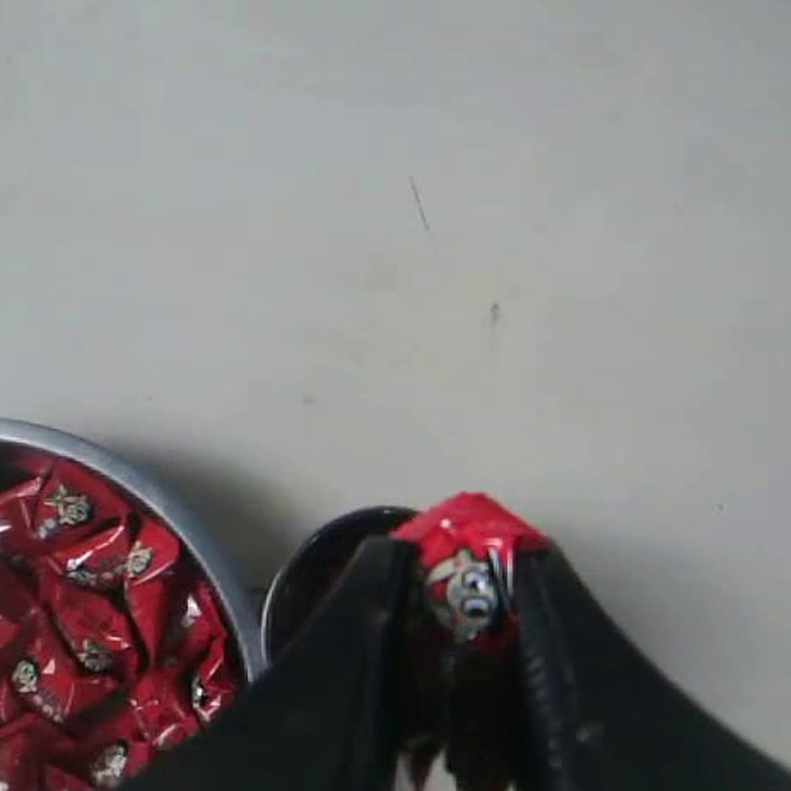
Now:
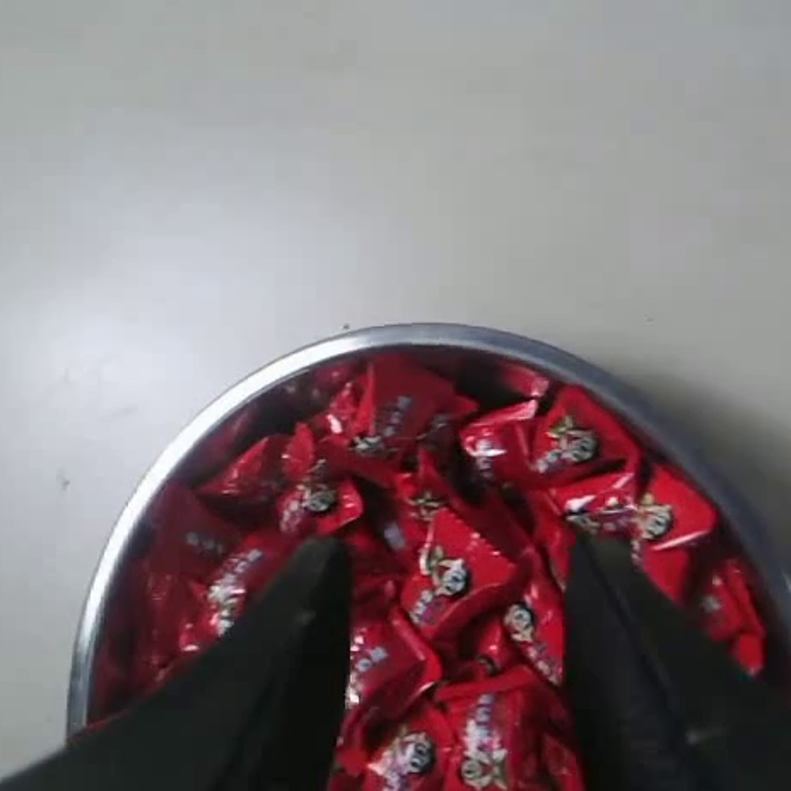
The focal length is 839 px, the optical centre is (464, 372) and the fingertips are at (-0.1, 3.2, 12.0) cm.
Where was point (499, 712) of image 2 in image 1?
[0, 756]
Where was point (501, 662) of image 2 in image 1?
[7, 714]
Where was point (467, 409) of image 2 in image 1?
out of view
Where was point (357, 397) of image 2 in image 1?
out of view
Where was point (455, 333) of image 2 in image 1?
out of view
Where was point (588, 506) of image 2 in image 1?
[86, 561]
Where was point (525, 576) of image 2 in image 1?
[29, 634]
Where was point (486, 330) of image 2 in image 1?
out of view
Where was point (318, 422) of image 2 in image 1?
out of view
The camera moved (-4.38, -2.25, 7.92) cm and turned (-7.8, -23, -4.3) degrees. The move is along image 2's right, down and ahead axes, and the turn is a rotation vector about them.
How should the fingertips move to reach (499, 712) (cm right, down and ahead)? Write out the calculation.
In image 1: (0, 756)
Lens distortion: small
With the camera's turn undone = (0, 756) rotated by (7.8, 23, 4.3) degrees = (369, 569)
Shift in y = 569 − 712 = -143 px
Pixels from centre = 569 − 372 = 197 px
Depth = (focal length × move down − pixels from centre × move ahead) / shift = (839 × (-2.25) − 197 × 7.92) / (-143) = (-1887.75 − 1560.24) / (-143) = -3447.99 / (-143) = 24.1 cm
Right of the camera = (x − centre x) × depth / focal length = (499 − 464) × 24.1 / 839 = 1.0 cm
Down from the camera = (y − centre y) × depth / focal length = (712 − 372) × 24.1 / 839 = 9.8 cm
From the fingertips = (right, down, depth) − fingertips = (1.0, 9.8, 24.1) − (-0.1, 3.2, 12.0) = (1.1, 6.6, 12.1) cm
Would closing now pinch that exact spot? no
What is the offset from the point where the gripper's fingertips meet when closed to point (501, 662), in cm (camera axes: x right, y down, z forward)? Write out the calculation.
In image 1: (7, 714)
Lens distortion: small
With the camera's turn undone = (7, 714) rotated by (7.8, 23, 4.3) degrees = (376, 536)
Shift in y = 536 − 662 = -126 px
Pixels from centre = 536 − 372 = 164 px
Depth = (focal length × move down − pixels from centre × move ahead) / shift = (839 × (-2.25) − 164 × 7.92) / (-126) = (-1887.75 − 1298.88) / (-126) = -3186.63 / (-126) = 25.3 cm
Right of the camera = (x − centre x) × depth / focal length = (501 − 464) × 25.3 / 839 = 1.1 cm
Down from the camera = (y − centre y) × depth / focal length = (662 − 372) × 25.3 / 839 = 8.7 cm
From the fingertips = (right, down, depth) − fingertips = (1.1, 8.7, 25.3) − (-0.1, 3.2, 12.0) = (1.2, 5.5, 13.3) cm
Would closing now pinch that exact spot? no
